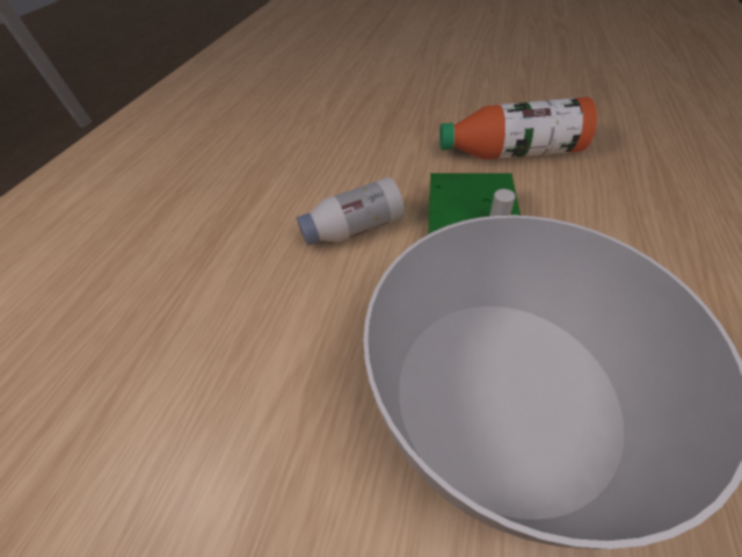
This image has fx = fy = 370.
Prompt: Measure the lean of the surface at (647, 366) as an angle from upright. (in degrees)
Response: 13

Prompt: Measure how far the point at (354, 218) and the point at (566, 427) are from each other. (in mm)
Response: 238

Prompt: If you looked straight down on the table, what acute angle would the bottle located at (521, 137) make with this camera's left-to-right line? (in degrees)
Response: 1

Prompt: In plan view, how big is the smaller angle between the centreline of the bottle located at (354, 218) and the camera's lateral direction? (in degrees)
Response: 24

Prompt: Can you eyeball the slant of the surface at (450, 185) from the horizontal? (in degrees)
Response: 0

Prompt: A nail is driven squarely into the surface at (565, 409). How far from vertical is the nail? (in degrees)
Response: 0

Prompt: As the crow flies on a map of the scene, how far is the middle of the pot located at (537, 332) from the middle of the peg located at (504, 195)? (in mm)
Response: 136

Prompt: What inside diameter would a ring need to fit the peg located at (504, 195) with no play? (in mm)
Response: 16

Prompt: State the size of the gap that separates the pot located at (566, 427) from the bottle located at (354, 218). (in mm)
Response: 105

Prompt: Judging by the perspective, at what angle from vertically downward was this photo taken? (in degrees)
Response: 39

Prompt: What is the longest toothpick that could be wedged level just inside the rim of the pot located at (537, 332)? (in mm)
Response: 181

